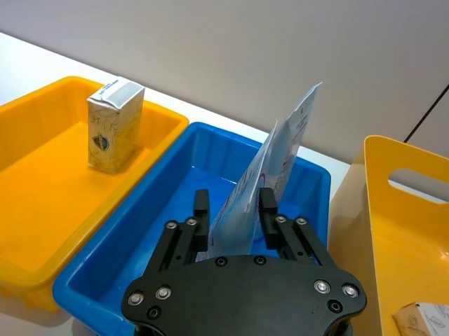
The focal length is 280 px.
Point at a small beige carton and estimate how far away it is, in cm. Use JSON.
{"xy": [114, 126], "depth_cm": 27.6}
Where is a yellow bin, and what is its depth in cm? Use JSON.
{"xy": [42, 175], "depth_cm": 30.8}
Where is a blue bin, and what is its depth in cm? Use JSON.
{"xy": [150, 209], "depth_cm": 27.3}
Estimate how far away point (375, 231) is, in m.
0.36
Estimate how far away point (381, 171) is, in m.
0.33
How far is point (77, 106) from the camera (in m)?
0.37
